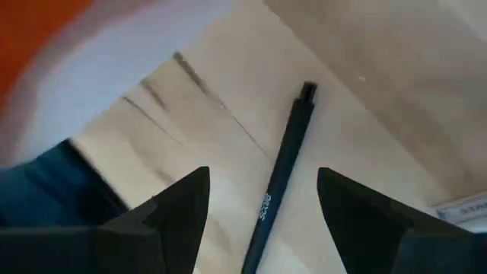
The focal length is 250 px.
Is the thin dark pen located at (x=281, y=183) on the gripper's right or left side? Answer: right
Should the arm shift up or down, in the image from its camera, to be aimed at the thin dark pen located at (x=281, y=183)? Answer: down
